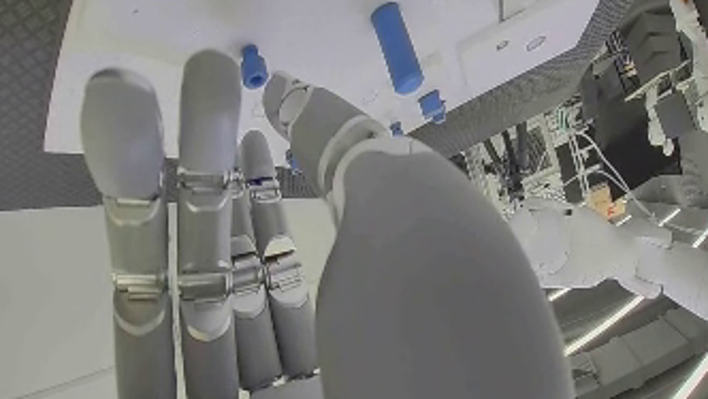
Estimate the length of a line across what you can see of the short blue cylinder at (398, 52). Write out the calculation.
True size ~ 4.3 cm
Edge pixels: (382, 4), (412, 93)
Apparent size = sqrt((412 - 382)**2 + (93 - 4)**2) = 94 px
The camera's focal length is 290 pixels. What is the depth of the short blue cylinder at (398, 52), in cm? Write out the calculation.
Distance = focal length * true size / apparent size = 290 * 4.3 / 94 = 13.3 cm
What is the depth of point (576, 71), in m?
0.373
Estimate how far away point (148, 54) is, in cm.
11.6
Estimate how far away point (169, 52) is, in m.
0.122
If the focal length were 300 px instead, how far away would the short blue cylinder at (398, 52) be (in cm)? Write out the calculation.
Distance = focal length * true size / apparent size = 300 * 4.3 / 94 = 13.7 cm
